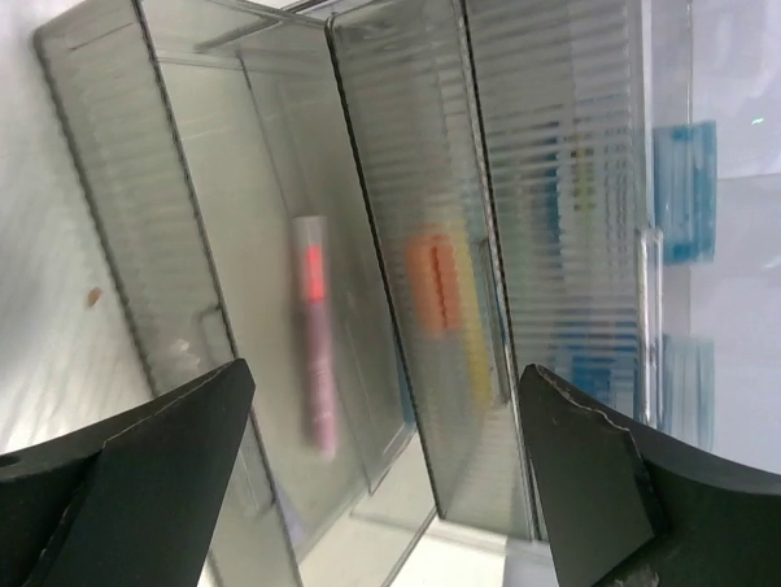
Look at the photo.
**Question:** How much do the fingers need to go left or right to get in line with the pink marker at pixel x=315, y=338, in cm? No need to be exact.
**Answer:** 4 cm left

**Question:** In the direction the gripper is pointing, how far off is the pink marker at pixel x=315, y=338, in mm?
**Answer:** 77 mm

